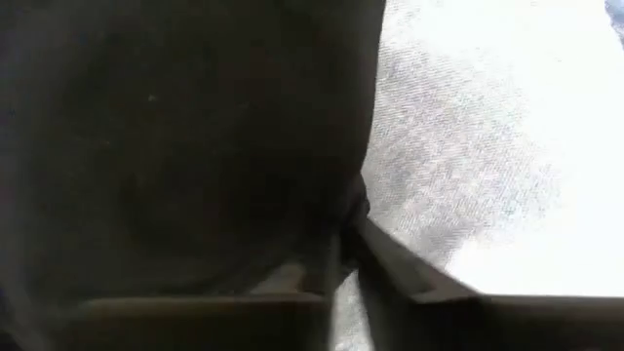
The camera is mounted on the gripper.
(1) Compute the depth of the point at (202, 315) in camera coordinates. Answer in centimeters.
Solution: roughly 3.6 cm
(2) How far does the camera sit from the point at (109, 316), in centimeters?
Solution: roughly 3.6 cm
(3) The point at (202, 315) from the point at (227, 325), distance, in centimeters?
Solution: roughly 0.3 cm
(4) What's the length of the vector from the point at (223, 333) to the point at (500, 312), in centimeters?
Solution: roughly 3.2 cm
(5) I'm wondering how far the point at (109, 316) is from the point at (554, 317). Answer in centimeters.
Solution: roughly 5.2 cm
